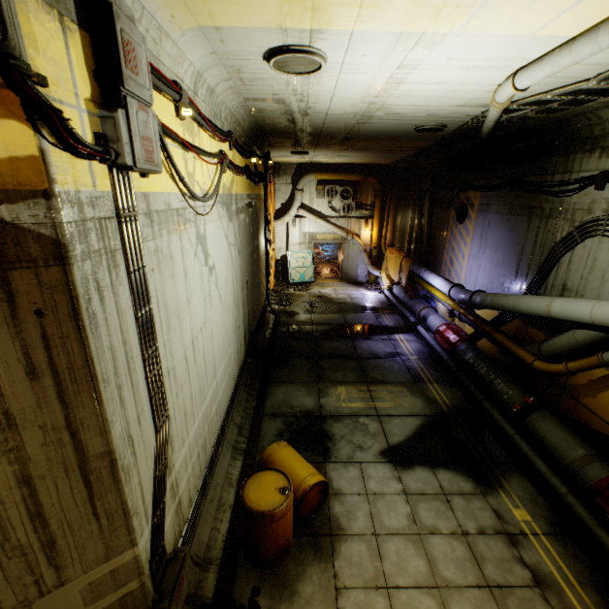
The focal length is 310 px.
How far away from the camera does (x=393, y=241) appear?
62.3 feet

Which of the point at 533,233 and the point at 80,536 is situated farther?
the point at 533,233

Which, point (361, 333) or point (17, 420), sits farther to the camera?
point (361, 333)

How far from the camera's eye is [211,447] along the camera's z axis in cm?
570

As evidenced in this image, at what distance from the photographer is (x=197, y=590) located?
440 cm

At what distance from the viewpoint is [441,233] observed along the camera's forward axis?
47.4 ft

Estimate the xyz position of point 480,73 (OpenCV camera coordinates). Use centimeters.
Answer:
(266, -350, 467)

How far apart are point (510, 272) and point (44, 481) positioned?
1140 centimetres

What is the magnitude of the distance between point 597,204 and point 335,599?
9.14 metres

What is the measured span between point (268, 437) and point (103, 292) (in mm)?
5797

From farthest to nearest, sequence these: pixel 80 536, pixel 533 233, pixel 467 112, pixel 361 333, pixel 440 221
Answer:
pixel 440 221, pixel 361 333, pixel 533 233, pixel 467 112, pixel 80 536

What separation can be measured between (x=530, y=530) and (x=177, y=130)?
8339 millimetres

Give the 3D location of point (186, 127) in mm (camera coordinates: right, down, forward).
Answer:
(-1620, -2435, 4274)

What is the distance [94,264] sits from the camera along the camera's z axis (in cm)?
240

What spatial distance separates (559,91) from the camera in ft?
16.8

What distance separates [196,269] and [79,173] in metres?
2.55

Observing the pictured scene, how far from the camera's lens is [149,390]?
3.27 m

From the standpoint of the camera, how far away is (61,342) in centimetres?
226

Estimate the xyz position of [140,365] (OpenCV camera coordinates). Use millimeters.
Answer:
(-1639, 602, 3104)

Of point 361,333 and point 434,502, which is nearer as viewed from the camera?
point 434,502

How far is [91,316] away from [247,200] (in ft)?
24.7

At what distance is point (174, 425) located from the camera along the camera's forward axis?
3964mm

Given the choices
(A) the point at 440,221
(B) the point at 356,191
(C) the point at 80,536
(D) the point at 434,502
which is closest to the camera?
(C) the point at 80,536
